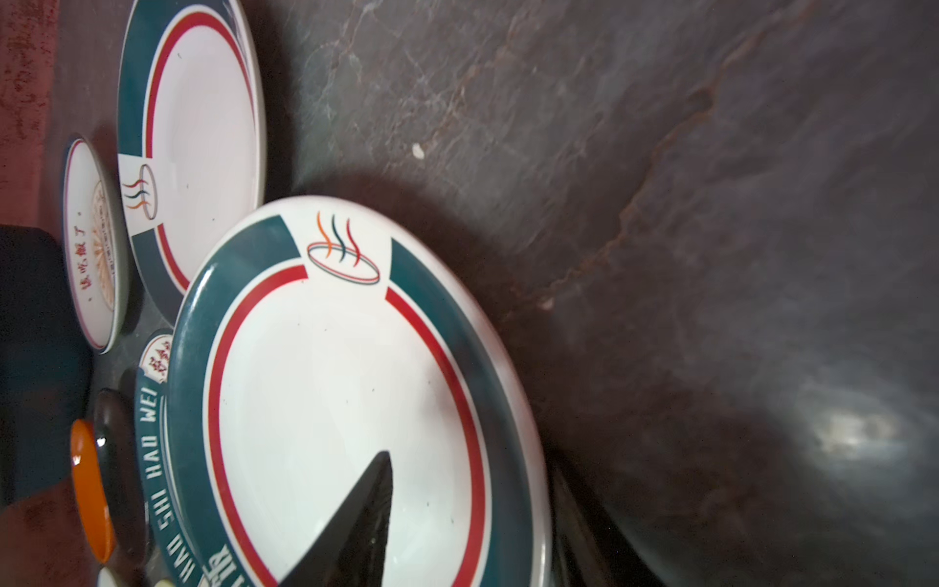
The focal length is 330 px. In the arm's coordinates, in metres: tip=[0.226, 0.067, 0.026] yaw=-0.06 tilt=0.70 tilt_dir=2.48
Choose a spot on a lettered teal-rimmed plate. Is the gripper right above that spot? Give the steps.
Lettered teal-rimmed plate: pixel (340, 357)
Where the gripper would land: (469, 464)
Error right in the picture ≈ -0.057 m
Error up in the picture ≈ 0.022 m
Picture right, in the arm's axes = (cos(yaw), sin(yaw)) = (cos(-0.06), sin(-0.06)) = (0.998, -0.060)
Picture up, in the arm's axes = (-sin(yaw), cos(yaw)) = (0.060, 0.998)
Move = error right * picture right + error up * picture up = -0.057 * (0.998, -0.060) + 0.022 * (0.060, 0.998) = (-0.056, 0.025) m
New position = tip + move = (0.226, 0.067) + (-0.056, 0.025) = (0.170, 0.092) m
Length of the move = sqrt((-0.056)^2 + 0.025^2) = 0.061 m
Lined up (within 0.02 m)? 0.061 >= 0.02, so no
